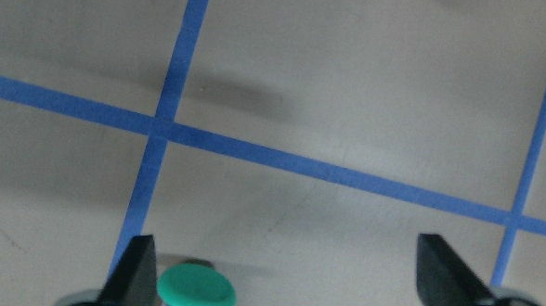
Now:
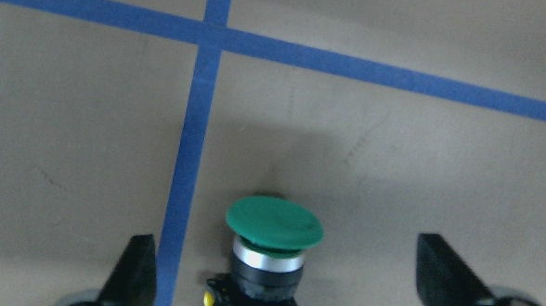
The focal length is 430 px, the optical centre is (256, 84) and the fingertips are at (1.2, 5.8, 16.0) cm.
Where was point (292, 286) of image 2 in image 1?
out of view
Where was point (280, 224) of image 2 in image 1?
[199, 295]
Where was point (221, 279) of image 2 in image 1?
out of view
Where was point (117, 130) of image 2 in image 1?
[73, 203]
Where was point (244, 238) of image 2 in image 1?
[168, 305]
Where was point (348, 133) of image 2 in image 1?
[270, 213]
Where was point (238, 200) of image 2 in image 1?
[170, 268]
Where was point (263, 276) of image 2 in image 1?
out of view
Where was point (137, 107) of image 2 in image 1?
[92, 184]
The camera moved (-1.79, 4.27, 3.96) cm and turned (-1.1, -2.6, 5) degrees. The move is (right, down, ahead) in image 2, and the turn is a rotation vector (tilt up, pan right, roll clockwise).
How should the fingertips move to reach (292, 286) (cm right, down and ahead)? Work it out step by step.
Same point in image 1: out of view, so can't triangulate
Depth ≈ 16.5 cm
Right of the camera = (x − centre x) × depth / focal length = (292 − 256) × 16.5 / 430 = 1.4 cm
Down from the camera = (y − centre y) × depth / focal length = (286 − 84) × 16.5 / 430 = 7.8 cm
From the fingertips = (right, down, depth) − fingertips = (1.4, 7.8, 16.5) − (1.2, 5.8, 16.0) = (0.2, 2.0, 0.5) cm
Between the fingers? no
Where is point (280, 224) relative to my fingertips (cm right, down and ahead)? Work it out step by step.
Same point in image 1: (199, 295)
Lens distortion: small
Corrected for the turn = (199, 295) rotated by (1.1, 2.6, -5) degrees = (237, 287)
Disparity in y = 287 − 224 = 63 px
Pixels from centre = 287 − 84 = 203 px
Depth = (focal length × move down − pixels from centre × move ahead) / disparity = (430 × 4.27 − 203 × 3.96) / 63 = (1836.1 − 803.88) / 63 = 1032.22 / 63 = 16.4 cm
Right of the camera = (x − centre x) × depth / focal length = (280 − 256) × 16.4 / 430 = 0.9 cm
Down from the camera = (y − centre y) × depth / focal length = (224 − 84) × 16.4 / 430 = 5.3 cm
From the fingertips = (right, down, depth) − fingertips = (0.9, 5.3, 16.4) − (1.2, 5.8, 16.0) = (-0.3, -0.5, 0.4) cm
Between the fingers? yes
